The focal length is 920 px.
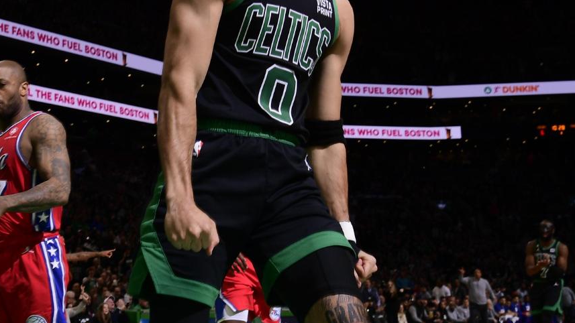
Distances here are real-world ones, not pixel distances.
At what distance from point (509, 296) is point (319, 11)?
95.7 ft

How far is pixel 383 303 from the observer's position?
23228mm

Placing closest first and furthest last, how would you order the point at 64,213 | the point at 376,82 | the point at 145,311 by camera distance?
the point at 145,311, the point at 64,213, the point at 376,82

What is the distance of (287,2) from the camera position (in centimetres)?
280

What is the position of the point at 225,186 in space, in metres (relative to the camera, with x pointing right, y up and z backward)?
(-0.17, -0.07, -2.56)

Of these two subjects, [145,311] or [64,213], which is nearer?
[145,311]

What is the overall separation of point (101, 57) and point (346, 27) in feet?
82.7

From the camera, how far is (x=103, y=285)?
16173mm

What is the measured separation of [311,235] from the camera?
2.60 metres

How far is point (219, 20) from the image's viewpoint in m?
2.69

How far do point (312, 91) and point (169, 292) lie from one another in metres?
0.99

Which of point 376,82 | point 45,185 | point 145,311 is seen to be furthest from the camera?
point 376,82

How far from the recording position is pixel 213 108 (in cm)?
266

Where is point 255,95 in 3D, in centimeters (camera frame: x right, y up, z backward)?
(-9, 19, -270)

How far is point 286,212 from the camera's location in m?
2.63

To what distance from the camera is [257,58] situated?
2728 mm

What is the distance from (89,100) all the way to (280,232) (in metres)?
25.6

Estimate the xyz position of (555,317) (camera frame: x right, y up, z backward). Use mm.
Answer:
(3559, -2101, -12970)

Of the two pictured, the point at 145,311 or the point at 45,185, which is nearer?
the point at 45,185

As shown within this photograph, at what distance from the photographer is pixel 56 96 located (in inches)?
1028

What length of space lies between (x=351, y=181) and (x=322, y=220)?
3770 cm

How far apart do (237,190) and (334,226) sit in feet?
1.03
